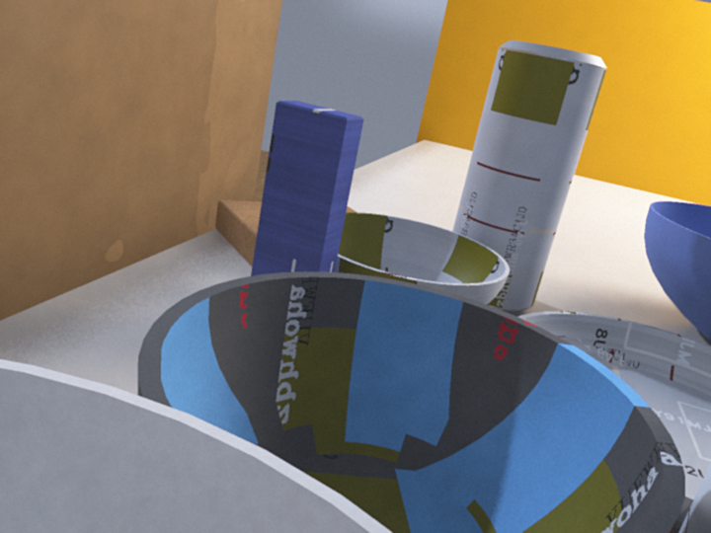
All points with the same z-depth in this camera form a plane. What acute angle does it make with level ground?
71°.
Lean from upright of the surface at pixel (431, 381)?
27°.
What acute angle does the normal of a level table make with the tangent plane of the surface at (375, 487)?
90°.
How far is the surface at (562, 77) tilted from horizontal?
90°.
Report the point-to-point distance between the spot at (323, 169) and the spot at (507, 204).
12 cm.
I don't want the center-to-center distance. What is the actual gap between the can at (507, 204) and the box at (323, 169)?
10 cm.
